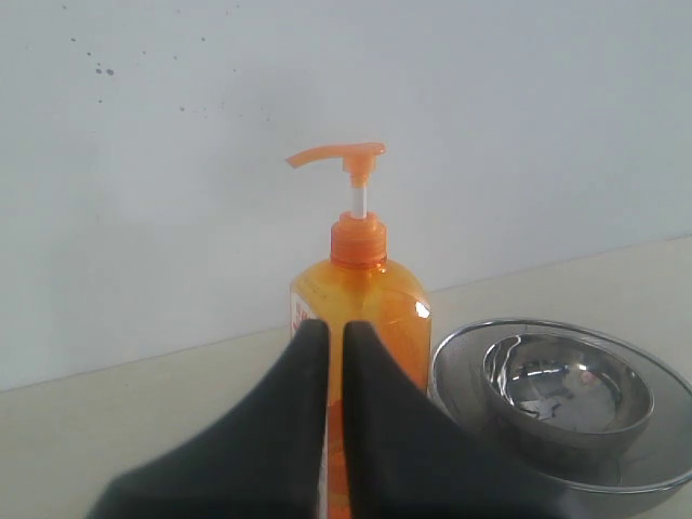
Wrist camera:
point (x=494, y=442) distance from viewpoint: 45.3 centimeters
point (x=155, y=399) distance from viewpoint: 54.6 centimeters
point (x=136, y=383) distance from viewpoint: 57.1 centimeters
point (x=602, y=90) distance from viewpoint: 75.3 centimeters
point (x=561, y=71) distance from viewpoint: 71.1 centimeters
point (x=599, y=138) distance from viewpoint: 78.4 centimeters
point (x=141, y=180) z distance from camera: 54.2 centimeters
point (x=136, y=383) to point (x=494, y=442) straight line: 36.7 centimeters
